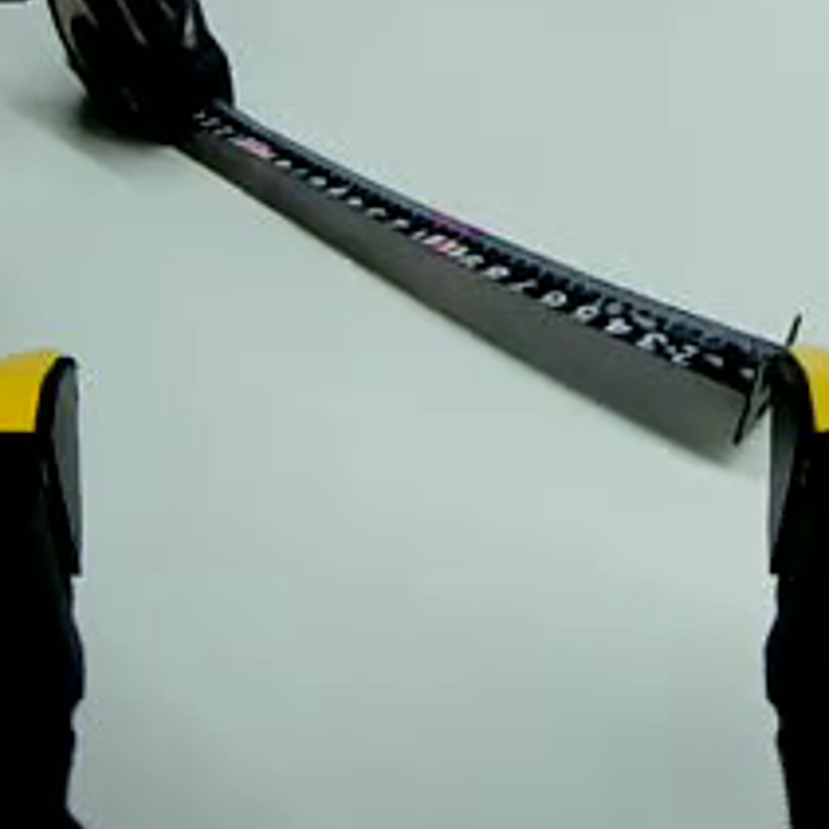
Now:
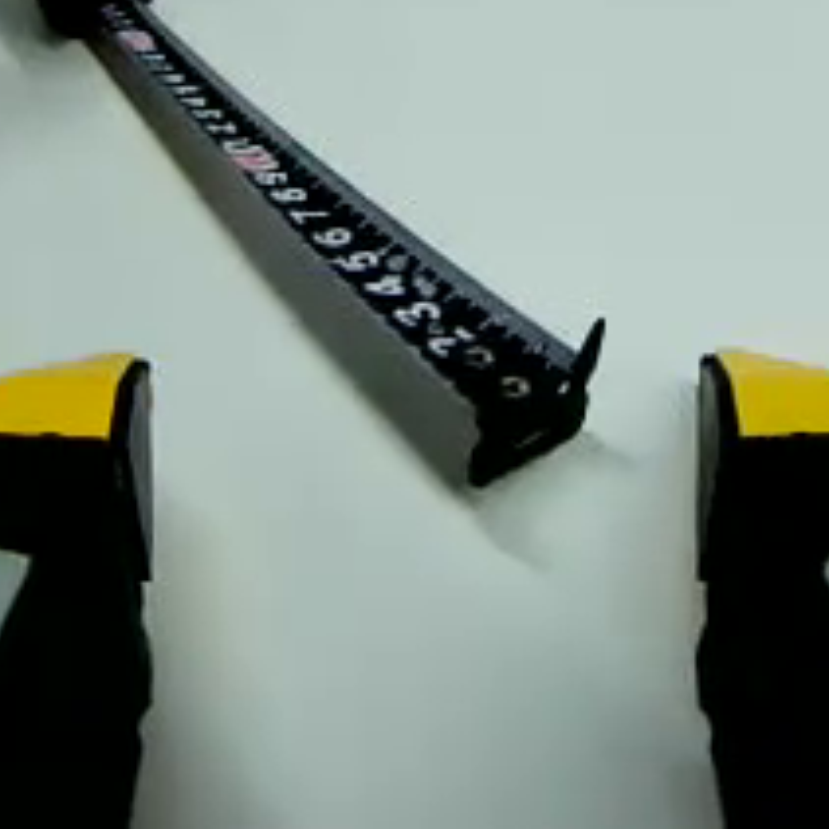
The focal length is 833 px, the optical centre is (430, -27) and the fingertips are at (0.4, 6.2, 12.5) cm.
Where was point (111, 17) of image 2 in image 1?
[208, 124]
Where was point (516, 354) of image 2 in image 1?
[734, 359]
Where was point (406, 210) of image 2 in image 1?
[573, 260]
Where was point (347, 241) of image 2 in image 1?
[535, 289]
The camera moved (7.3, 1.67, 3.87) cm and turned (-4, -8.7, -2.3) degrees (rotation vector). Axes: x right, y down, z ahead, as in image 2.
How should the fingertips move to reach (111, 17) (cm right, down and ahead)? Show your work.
Same point in image 1: (208, 124)
Lens distortion: large, but it mostly cancels out here
Corrected for the turn = (208, 124) rotated by (4, 8.7, 2.3) degrees = (336, 55)
Shift in x = 336 - 111 = 225 px
Pixels from centre = 336 - 430 = -94 px
Depth = (focal length * move right - pixels from centre * move ahead) / shift = (833 * 7.3 - (-94) * 3.87) / 225 = (6080.9 - (-363.78)) / 225 = 6444.68 / 225 = 28.6 cm
Right of the camera ≈ -11.6 cm
Down from the camera ≈ 1.6 cm
From the fingertips = (right, down, depth) - fingertips = (-11.6, 1.6, 28.6) - (0.4, 6.2, 12.5) = (-12.0, -4.6, 16.1) cm
If I closed now, would that point be between the fingertips? no
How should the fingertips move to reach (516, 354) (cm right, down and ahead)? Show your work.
Same point in image 1: (734, 359)
Lens distortion: too large to triangulate
Depth by eye ≈ 12.2 cm
Right of the camera ≈ 1.4 cm
Down from the camera ≈ 6.0 cm
From the fingertips = (right, down, depth) - fingertips = (1.4, 6.0, 12.2) - (0.4, 6.2, 12.5) = (1.0, -0.2, -0.3) cm
If I closed now, would that point be between the fingertips? yes
